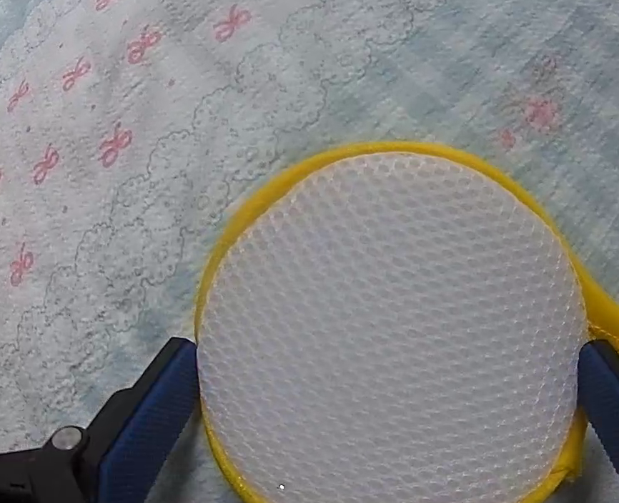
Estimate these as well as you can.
So how far away from us is the spot at pixel column 294, row 46 in this picture? In m, please. Approx. 0.137 m
I want to know how far the spot at pixel column 527, row 186 is from the camera. In m, please. Approx. 0.113 m
how far away is the spot at pixel column 239, row 389 from the camera in this shot
In m, please. Approx. 0.102 m
Which one is more in the foreground, the spot at pixel column 552, row 370 or the spot at pixel column 418, row 6? The spot at pixel column 552, row 370
Find the distance between the spot at pixel column 427, row 39 and the camera. In m, please. Approx. 0.128 m
please estimate depth for the spot at pixel column 149, row 267
In m, please. Approx. 0.132 m
